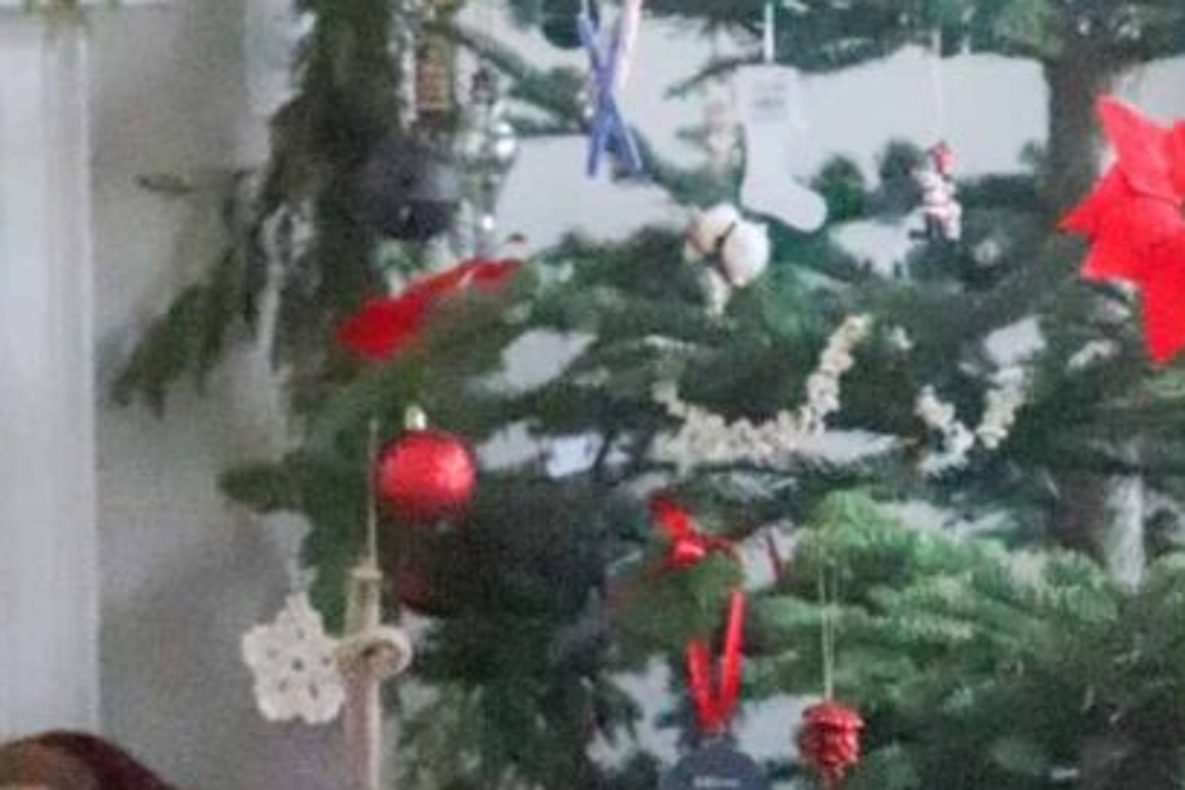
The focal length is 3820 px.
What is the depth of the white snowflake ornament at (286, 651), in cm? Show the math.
Edges: (295, 590), (294, 726)
Real size ≈ 9.7 cm
Size in the image = sqrt((295 - 294)^2 + (726 - 590)^2) = 136 px
Distance from the camera = focal length * real size / size in the image = 3820 * 9.7 / 136 = 272.5 cm
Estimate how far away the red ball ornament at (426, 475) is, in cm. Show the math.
Edges: (418, 415), (417, 522)
Real size ≈ 7.2 cm
Size in the image = sqrt((418 - 417)^2 + (522 - 415)^2) = 107 px
Distance from the camera = focal length * real size / size in the image = 3820 * 7.2 / 107 = 257.0 cm
